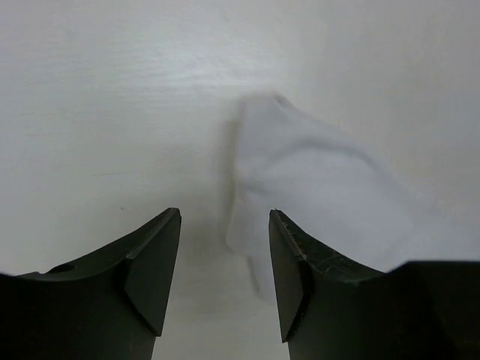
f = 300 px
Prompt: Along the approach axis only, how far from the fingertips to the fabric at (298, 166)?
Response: 8.7 cm.

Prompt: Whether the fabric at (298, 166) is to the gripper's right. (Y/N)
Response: Y

